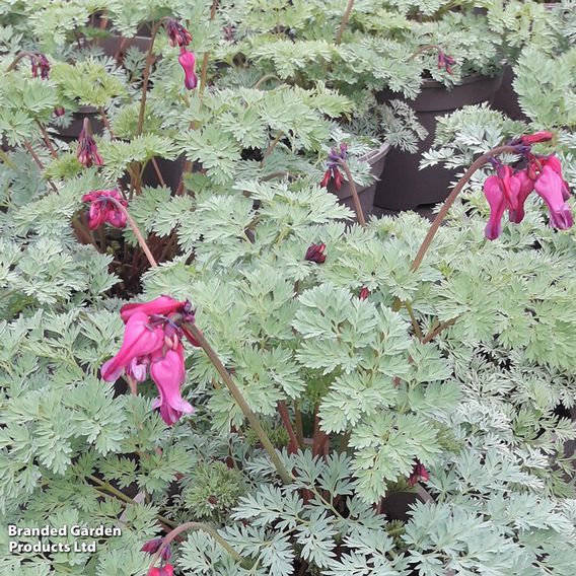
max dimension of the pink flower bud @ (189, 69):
3 cm
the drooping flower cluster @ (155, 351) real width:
4 cm
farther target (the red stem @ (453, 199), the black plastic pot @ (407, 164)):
the black plastic pot
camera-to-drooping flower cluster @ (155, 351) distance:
43 cm
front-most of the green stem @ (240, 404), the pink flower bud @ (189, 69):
the green stem
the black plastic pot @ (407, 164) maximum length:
13 cm
